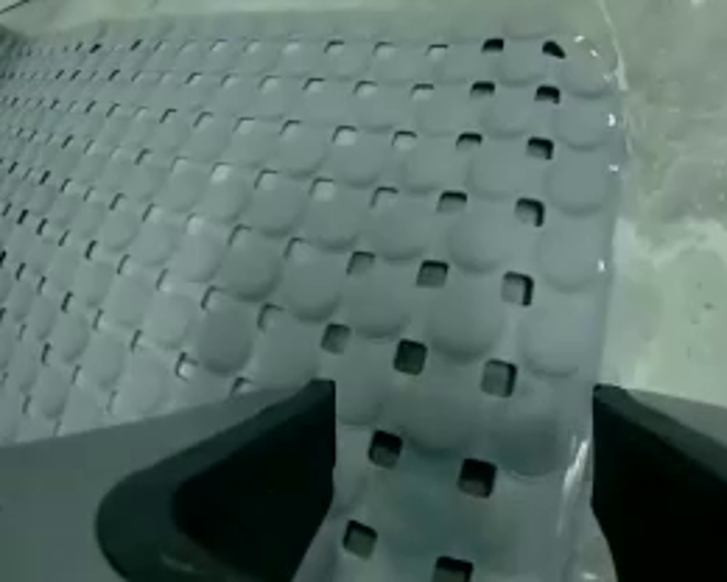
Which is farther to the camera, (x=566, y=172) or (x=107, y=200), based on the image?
(x=107, y=200)

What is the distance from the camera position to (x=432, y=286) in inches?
5.77

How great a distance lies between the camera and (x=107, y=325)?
0.189 m

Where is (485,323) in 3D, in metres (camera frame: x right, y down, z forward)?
(0.040, 0.012, 0.138)

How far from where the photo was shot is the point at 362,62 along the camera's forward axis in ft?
0.618

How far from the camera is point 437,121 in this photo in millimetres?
165

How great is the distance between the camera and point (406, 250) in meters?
0.153

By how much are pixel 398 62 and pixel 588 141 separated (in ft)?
0.323

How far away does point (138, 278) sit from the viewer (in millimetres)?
191

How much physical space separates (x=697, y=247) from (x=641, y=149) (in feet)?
0.149

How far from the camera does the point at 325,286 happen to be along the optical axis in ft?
0.524

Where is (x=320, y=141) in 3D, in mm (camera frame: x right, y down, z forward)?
(-21, -65, 181)

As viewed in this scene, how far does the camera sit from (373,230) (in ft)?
0.524

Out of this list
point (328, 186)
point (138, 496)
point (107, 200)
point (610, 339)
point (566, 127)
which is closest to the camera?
point (138, 496)

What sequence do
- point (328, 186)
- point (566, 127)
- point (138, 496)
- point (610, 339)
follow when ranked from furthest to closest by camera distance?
point (328, 186), point (566, 127), point (610, 339), point (138, 496)

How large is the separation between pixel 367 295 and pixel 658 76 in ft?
0.519

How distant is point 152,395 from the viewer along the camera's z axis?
17.1 centimetres

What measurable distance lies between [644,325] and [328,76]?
0.584 feet

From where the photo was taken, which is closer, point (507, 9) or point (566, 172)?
point (566, 172)

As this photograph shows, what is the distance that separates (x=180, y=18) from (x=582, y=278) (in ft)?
1.011

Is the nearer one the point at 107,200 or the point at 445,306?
the point at 445,306

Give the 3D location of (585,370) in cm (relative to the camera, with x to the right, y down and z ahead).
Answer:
(6.8, 2.8, 12.4)

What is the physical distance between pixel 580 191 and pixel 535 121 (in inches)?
1.43
